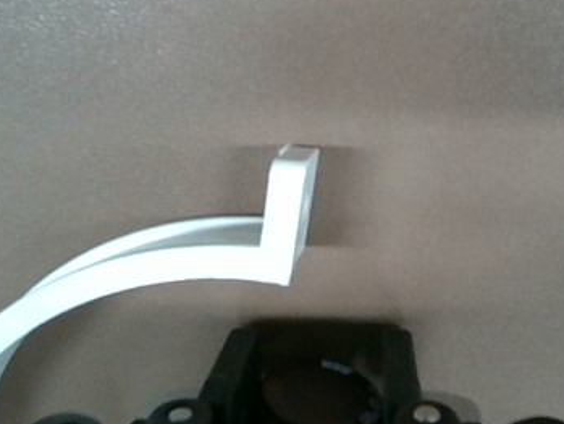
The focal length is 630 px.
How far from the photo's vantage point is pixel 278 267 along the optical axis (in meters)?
0.129

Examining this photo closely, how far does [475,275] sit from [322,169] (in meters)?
0.046

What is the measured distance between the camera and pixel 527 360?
157 mm

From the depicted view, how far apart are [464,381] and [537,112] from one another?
0.234ft

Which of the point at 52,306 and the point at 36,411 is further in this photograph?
the point at 36,411

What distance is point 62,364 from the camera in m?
0.175

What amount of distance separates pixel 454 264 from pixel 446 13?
0.060 meters

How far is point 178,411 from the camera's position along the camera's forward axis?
12.6cm

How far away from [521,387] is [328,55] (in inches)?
3.84

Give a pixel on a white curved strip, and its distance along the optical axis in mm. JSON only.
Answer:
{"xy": [159, 266], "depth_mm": 135}

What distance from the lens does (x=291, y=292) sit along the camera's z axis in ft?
0.523

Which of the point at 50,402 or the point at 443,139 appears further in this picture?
the point at 50,402

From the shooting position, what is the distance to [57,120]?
0.154 meters

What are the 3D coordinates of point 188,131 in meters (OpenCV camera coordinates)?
(-0.022, -0.019, 0.150)

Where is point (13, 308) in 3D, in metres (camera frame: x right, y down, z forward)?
(-0.057, 0.020, 0.144)

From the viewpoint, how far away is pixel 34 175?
159 mm

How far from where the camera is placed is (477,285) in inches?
5.99
